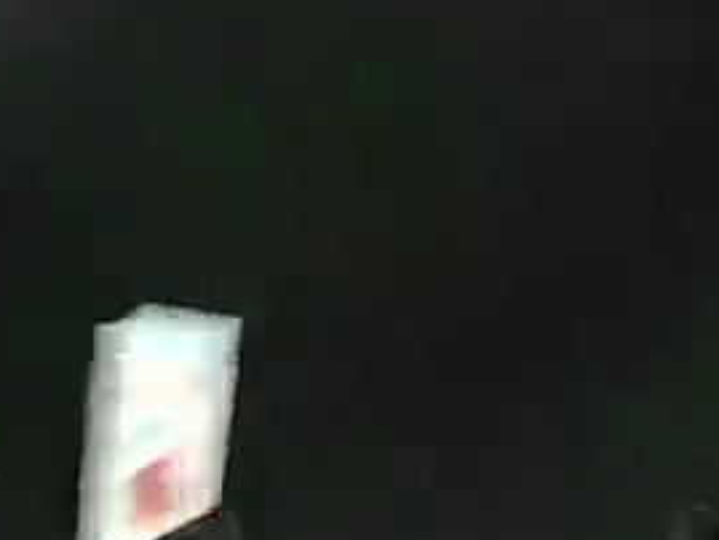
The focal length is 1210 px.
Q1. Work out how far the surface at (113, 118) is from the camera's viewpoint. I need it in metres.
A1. 0.197 m

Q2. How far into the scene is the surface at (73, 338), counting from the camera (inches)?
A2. 7.6 in

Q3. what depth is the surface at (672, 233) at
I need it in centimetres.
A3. 21.5 cm

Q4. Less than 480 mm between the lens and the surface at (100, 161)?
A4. yes

